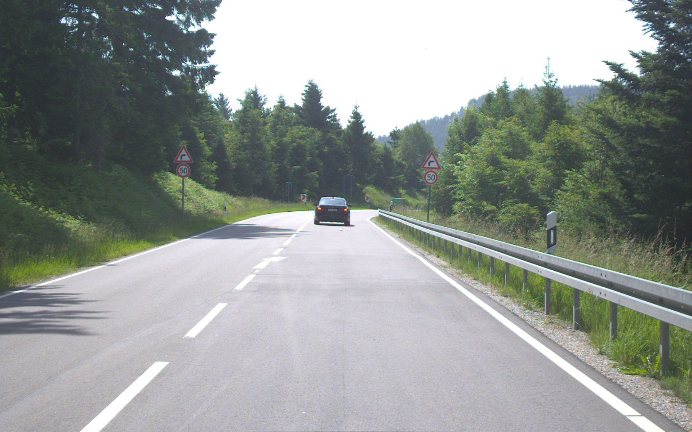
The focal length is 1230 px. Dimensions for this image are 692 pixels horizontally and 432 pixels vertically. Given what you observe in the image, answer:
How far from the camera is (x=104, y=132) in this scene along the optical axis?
170 ft

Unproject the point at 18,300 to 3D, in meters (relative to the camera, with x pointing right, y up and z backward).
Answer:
(-4.75, -1.29, -18.01)

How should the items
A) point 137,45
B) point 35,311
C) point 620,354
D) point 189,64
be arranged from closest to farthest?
1. point 620,354
2. point 35,311
3. point 137,45
4. point 189,64

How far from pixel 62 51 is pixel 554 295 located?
1431 inches

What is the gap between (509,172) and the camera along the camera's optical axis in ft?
192

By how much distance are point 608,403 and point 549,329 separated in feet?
17.5

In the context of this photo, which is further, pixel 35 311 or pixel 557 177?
pixel 557 177

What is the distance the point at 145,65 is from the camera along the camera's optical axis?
53.7 meters

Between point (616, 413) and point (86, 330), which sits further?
point (86, 330)

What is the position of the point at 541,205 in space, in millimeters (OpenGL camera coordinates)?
(8782, 277, -54678)

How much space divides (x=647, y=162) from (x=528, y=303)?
63.9 ft

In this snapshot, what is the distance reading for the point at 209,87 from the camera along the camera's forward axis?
68.2 m

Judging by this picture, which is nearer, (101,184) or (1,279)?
(1,279)

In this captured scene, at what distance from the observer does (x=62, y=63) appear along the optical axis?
50171 millimetres

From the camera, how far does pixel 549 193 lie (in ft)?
184

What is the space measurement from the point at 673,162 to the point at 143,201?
24053mm

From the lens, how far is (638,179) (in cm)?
3493

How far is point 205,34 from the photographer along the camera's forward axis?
214 feet

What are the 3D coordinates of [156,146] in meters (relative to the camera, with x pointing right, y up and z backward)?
(-9.61, 3.32, -63.48)

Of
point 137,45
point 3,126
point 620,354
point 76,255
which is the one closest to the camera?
point 620,354

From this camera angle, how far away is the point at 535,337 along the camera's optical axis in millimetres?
13264

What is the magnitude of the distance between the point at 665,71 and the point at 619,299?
79.1 feet

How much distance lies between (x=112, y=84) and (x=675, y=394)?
139 ft
